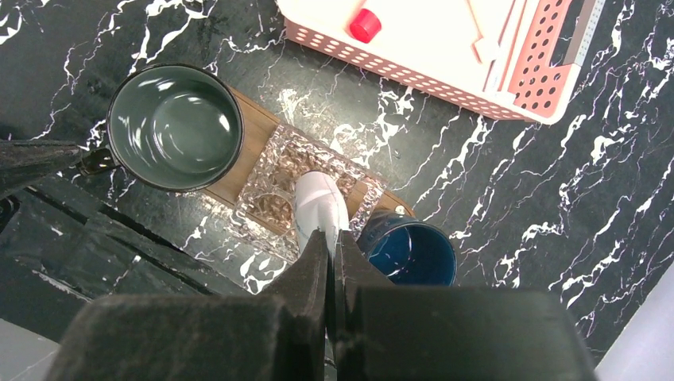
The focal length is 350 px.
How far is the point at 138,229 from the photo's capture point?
350 millimetres

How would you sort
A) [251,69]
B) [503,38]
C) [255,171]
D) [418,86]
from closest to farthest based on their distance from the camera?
[255,171]
[251,69]
[418,86]
[503,38]

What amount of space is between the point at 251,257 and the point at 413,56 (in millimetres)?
286

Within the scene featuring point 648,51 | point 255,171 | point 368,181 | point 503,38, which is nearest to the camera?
point 255,171

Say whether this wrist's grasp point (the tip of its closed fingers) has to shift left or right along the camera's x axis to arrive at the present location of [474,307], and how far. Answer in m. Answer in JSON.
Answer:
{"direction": "right", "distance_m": 0.021}

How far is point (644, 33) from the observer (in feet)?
1.476

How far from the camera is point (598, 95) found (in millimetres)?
448

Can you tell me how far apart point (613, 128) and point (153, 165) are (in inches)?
21.92

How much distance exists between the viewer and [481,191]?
16.96 inches

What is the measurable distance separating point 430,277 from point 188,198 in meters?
0.257

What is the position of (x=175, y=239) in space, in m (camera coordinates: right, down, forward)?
(-0.170, 0.047, 0.358)

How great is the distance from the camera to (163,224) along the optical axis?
13.93 inches

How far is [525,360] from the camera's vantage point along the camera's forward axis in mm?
29

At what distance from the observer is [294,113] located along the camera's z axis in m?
0.366

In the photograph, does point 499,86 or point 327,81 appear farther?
point 499,86

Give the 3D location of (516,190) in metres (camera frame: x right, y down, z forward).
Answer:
(0.230, -0.004, 0.442)

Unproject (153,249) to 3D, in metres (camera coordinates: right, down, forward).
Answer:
(-0.193, 0.058, 0.357)

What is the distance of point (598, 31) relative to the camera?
0.434 meters

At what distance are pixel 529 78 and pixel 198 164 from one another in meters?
0.365

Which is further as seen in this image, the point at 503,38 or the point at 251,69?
the point at 503,38

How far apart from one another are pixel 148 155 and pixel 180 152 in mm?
42

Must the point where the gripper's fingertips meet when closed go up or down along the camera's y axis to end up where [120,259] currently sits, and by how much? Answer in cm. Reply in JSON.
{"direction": "down", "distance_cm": 5.1}

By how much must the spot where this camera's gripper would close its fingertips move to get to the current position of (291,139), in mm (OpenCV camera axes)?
(-27, -59, 114)

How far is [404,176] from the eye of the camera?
404 millimetres

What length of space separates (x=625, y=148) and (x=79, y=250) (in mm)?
680

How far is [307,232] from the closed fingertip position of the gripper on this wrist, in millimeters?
11

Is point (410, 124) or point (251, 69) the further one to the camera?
point (410, 124)
